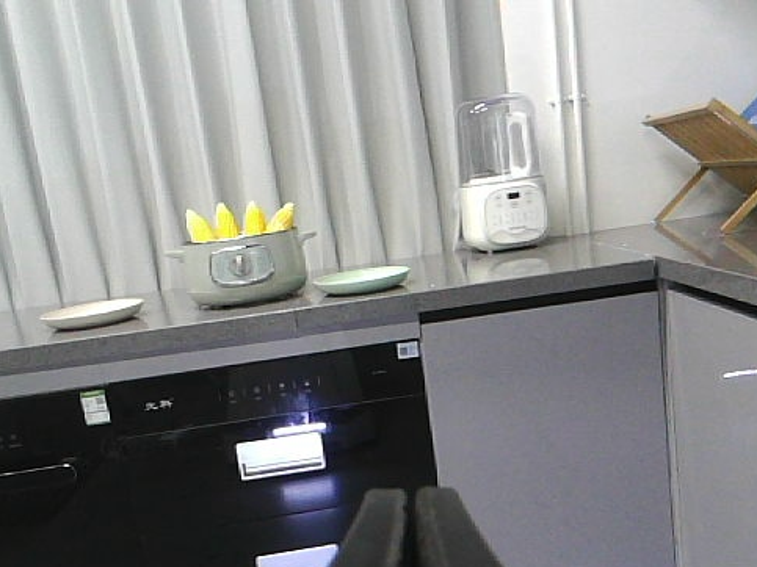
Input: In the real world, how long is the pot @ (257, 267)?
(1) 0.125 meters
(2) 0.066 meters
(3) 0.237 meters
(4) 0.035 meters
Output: 3
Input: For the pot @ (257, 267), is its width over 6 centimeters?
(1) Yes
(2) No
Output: 1
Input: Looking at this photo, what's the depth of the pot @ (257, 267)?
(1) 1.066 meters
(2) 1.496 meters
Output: 2
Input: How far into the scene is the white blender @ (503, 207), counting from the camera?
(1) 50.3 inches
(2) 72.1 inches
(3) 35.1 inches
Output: 2
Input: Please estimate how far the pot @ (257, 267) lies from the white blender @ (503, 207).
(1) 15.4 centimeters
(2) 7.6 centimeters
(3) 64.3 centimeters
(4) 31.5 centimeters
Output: 3
